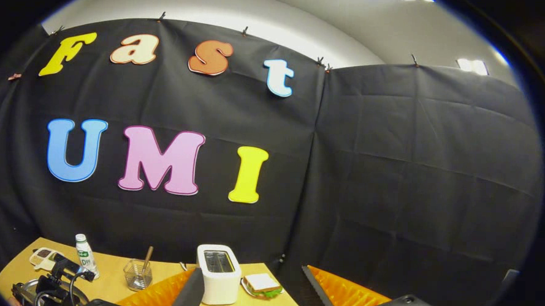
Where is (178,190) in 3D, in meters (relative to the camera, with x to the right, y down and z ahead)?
(-0.437, 0.190, 0.829)

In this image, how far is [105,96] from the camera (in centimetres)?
65.2

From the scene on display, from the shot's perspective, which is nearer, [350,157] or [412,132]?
[412,132]

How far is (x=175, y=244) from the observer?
30.98 inches

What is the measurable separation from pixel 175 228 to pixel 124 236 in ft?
0.91

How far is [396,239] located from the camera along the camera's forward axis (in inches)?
27.99

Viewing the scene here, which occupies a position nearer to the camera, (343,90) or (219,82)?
(219,82)

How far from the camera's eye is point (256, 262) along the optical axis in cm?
99.9

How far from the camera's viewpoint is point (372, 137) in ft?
3.33

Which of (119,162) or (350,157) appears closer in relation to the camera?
(119,162)

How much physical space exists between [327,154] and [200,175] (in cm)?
74.8

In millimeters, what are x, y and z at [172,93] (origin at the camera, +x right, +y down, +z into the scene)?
(-474, -354, 843)

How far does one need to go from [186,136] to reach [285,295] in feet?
2.92

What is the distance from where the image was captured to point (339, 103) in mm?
1254

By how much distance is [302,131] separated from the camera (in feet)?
4.05

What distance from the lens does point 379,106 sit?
1.05 meters

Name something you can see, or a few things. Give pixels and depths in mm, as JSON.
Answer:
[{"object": "sandwich", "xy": [261, 285], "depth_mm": 531}]

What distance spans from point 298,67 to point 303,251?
1.41 m
